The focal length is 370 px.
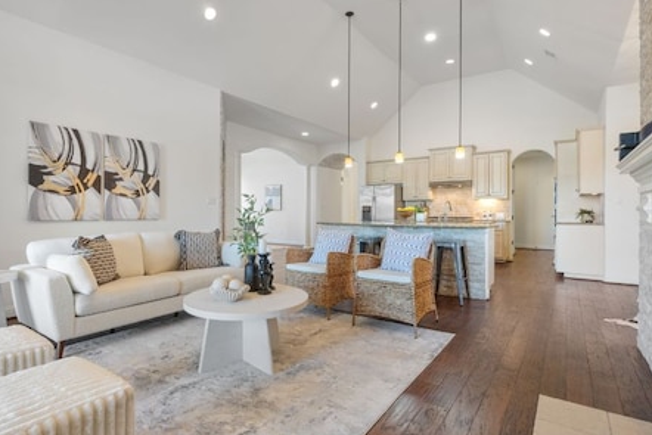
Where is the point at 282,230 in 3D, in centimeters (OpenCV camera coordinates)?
(-139, 40, 1102)

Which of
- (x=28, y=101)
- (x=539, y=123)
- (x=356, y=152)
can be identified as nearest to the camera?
(x=28, y=101)

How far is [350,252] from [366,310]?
2.36 ft

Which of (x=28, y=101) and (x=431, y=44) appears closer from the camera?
(x=28, y=101)

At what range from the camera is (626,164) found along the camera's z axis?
2.79m

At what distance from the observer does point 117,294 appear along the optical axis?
9.40 ft

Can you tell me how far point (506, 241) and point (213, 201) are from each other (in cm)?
597

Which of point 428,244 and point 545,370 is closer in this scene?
point 545,370

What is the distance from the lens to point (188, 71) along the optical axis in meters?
4.95

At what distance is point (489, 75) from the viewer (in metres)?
8.13

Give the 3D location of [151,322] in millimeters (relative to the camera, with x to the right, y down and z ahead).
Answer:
(-1726, 1024, 3416)

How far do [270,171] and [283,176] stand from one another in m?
0.54

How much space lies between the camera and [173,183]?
4930mm

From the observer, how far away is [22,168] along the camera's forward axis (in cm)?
344

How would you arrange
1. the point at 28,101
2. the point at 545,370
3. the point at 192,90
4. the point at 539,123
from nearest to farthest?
the point at 545,370 < the point at 28,101 < the point at 192,90 < the point at 539,123

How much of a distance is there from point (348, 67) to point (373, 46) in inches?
22.0

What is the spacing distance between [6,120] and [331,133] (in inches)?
246

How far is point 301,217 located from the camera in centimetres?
1049

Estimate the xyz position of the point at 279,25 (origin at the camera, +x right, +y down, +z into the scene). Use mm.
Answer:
(-685, -2695, 5108)

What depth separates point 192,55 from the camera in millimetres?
4746

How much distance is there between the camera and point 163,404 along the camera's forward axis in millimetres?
1971

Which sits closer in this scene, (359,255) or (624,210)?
(359,255)

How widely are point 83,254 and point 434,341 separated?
121 inches
